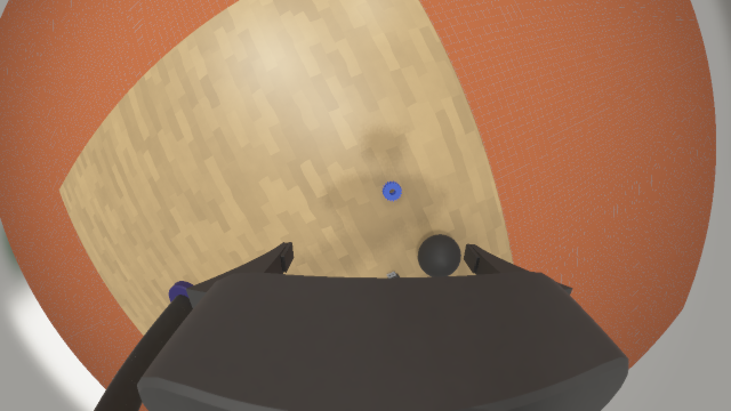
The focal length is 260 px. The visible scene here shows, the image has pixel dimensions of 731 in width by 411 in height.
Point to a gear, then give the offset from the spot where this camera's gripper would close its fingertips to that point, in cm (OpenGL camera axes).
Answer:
[390,187], offset (2.6, 5.2, -21.8)

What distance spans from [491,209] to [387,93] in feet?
0.81

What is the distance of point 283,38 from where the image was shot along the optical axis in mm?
308

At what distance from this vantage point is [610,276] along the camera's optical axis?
130.3 centimetres

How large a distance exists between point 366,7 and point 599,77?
1.46m

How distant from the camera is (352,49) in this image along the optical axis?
1.049 ft

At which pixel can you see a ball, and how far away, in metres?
[439,256], 0.350 metres

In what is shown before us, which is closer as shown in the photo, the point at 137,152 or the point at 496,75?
the point at 137,152

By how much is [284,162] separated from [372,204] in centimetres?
14.3

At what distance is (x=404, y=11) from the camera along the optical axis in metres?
0.30

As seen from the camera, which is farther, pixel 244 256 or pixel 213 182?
pixel 244 256

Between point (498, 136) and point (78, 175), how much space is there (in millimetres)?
1402

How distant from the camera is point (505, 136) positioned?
98.9cm

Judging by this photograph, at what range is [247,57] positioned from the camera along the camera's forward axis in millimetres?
313

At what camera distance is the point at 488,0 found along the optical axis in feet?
2.63

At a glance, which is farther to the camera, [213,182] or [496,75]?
[496,75]

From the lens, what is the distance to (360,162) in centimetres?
36.8

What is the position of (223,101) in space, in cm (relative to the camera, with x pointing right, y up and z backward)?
(-21.1, 15.5, -32.9)

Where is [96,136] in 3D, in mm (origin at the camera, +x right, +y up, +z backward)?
(-548, 141, -318)
